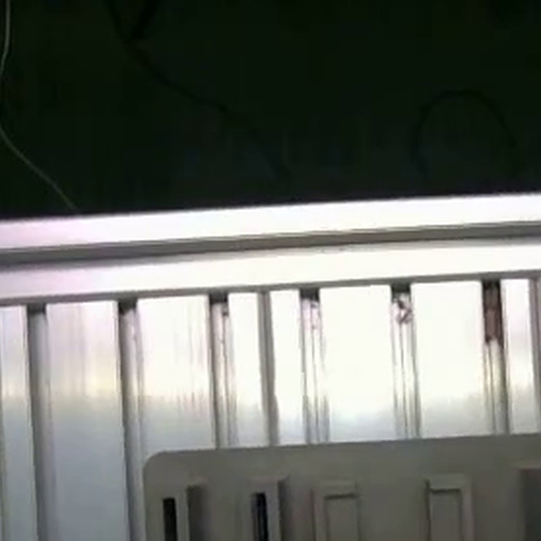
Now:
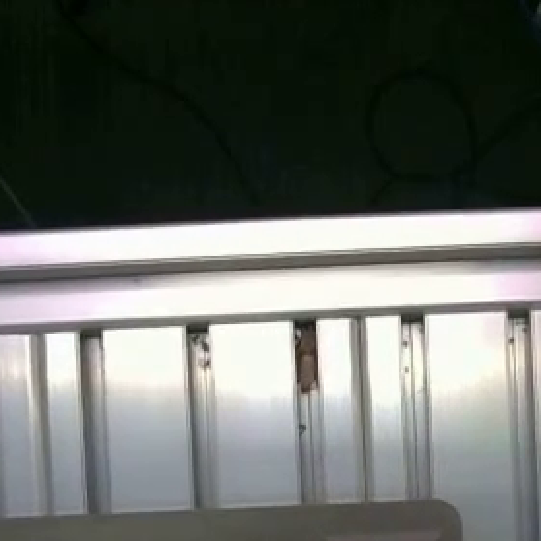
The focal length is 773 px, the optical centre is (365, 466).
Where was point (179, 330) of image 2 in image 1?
[385, 289]
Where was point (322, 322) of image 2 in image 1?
[505, 282]
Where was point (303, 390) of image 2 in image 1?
[488, 339]
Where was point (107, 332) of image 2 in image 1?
[323, 291]
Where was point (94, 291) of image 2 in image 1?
[312, 257]
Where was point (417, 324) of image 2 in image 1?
out of view
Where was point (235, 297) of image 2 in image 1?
[432, 261]
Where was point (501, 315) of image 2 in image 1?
out of view
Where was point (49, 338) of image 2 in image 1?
[274, 296]
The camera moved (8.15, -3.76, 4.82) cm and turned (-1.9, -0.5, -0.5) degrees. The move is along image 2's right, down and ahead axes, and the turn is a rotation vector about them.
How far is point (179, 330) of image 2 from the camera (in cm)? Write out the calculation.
Match in image 1: (385, 289)
Lens distortion: small
Corrected for the turn = (385, 289) rotated by (1.9, 0.5, 0.5) degrees = (394, 262)
Disparity in x = 394 - 179 = 215 px
Pixels from centre = 394 - 365 = 29 px
Depth = (focal length · move right - pixels from centre · move ahead) / disparity = (773 · 8.15 - 29 · 4.82) / 215 = (6299.95 - 139.78) / 215 = 6160.17 / 215 = 28.7 cm
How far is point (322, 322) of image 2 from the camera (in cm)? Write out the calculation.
Match in image 1: (505, 282)
Lens distortion: small
Corrected for the turn = (505, 282) rotated by (1.9, 0.5, 0.5) degrees = (515, 256)
Disparity in x = 515 - 322 = 193 px
Pixels from centre = 515 - 365 = 150 px
Depth = (focal length · move right - pixels from centre · move ahead) / disparity = (773 · 8.15 - 150 · 4.82) / 193 = (6299.95 - 723) / 193 = 5576.95 / 193 = 28.9 cm
